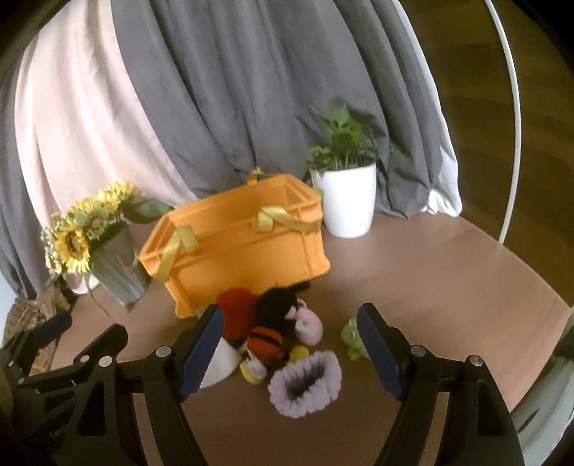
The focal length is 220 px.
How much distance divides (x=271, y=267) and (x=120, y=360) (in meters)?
0.34

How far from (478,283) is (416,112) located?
1.164 feet

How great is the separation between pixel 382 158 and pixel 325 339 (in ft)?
1.44

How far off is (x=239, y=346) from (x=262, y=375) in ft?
0.22

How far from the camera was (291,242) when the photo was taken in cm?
33.5

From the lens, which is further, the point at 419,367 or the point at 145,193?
the point at 145,193

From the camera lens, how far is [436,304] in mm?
269

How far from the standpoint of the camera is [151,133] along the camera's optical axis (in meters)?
0.43

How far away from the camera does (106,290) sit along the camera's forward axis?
47.5cm

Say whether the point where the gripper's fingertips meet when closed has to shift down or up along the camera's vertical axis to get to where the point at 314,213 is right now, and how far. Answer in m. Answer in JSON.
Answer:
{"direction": "up", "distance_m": 0.083}

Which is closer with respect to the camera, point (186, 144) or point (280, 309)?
point (280, 309)

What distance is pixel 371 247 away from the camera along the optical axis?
418 mm

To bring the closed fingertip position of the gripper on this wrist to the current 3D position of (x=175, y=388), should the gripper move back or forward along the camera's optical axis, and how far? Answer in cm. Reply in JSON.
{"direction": "back", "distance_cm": 7.4}

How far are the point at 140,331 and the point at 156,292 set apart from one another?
0.12 m

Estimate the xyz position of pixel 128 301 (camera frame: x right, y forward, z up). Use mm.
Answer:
(-379, 404, -130)

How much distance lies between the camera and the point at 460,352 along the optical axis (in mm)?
194

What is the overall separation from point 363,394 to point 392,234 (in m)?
0.34

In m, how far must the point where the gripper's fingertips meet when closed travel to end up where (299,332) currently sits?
0.15

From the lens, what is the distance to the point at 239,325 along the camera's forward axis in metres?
0.26

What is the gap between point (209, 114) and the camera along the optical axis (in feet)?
1.30

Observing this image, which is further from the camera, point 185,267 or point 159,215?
point 159,215

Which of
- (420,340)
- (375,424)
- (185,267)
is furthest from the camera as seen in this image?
(185,267)

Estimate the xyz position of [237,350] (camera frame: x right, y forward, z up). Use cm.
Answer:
(-7.1, 26.6, -13.9)

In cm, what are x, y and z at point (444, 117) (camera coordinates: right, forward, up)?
(36.6, 36.1, 30.7)

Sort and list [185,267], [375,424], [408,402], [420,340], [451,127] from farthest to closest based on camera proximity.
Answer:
[451,127] → [185,267] → [420,340] → [375,424] → [408,402]

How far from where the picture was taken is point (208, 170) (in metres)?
0.47

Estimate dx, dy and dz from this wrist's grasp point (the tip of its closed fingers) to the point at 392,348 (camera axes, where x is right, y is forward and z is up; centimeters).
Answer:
(3.8, -5.7, -0.3)
